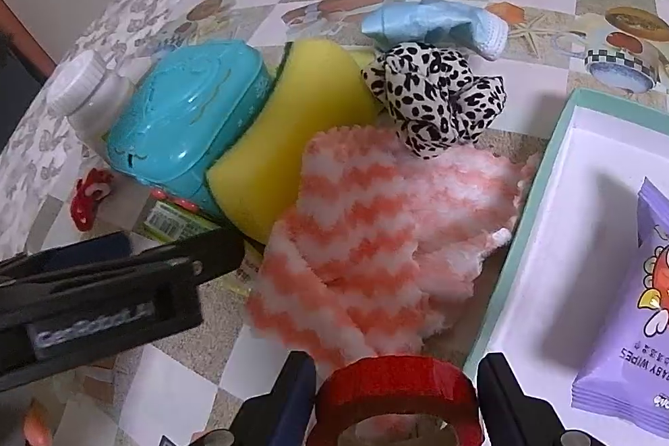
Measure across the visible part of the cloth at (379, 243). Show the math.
True size ≈ 8.0 cm
Endpoints: (287, 211), (474, 277)
Apparent size = √((474 - 287)² + (277 - 211)²) = 198 px
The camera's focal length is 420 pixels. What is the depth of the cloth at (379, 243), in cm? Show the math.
Depth = focal length · true size / apparent size = 420 · 8.0 / 198 = 17.0 cm
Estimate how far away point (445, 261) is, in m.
0.170
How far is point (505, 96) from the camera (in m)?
0.212
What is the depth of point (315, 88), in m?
0.171
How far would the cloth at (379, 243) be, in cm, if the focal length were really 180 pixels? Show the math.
Depth = focal length · true size / apparent size = 180 · 8.0 / 198 = 7.3 cm
